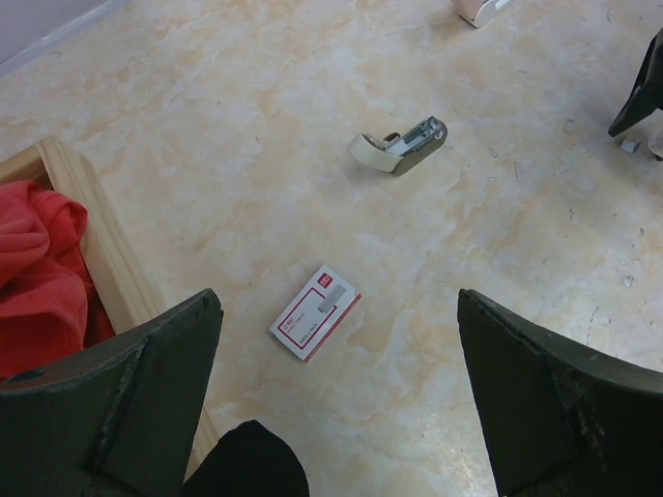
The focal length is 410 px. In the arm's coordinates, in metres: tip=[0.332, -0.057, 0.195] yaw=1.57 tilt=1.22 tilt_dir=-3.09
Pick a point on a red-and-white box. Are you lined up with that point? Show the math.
Red-and-white box: pixel (327, 297)
Going straight down, the gripper lands at: (376, 350)
Error right in the picture: about -0.036 m
Error up in the picture: about 0.040 m
Picture right, in the arm's axes = (cos(yaw), sin(yaw)) = (cos(1.57), sin(1.57)) = (0.001, 1.000)
Picture up, in the arm's axes = (-sin(yaw), cos(yaw)) = (-1.000, 0.001)
Move = error right * picture right + error up * picture up = -0.036 * (0.001, 1.000) + 0.040 * (-1.000, 0.001) = (-0.040, -0.036) m
Goal = tip + move = (0.332, -0.057) + (-0.040, -0.036) = (0.292, -0.093) m
Length of the move = sqrt((-0.040)^2 + (-0.036)^2) = 0.054 m
Lined up (within 0.02 m)? 0.054 >= 0.02, so no
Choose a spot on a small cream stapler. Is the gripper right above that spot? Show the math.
Small cream stapler: pixel (395, 154)
Going straight down, the gripper lands at: (376, 350)
Error right in the picture: about 0.023 m
Error up in the picture: about 0.155 m
Picture right, in the arm's axes = (cos(yaw), sin(yaw)) = (cos(1.57), sin(1.57)) = (0.001, 1.000)
Picture up, in the arm's axes = (-sin(yaw), cos(yaw)) = (-1.000, 0.001)
Move = error right * picture right + error up * picture up = 0.023 * (0.001, 1.000) + 0.155 * (-1.000, 0.001) = (-0.155, 0.023) m
Goal = tip + move = (0.332, -0.057) + (-0.155, 0.023) = (0.177, -0.034) m
Length of the move = sqrt((-0.155)^2 + 0.023^2) = 0.157 m
Lined up (within 0.02 m)? 0.157 >= 0.02, so no
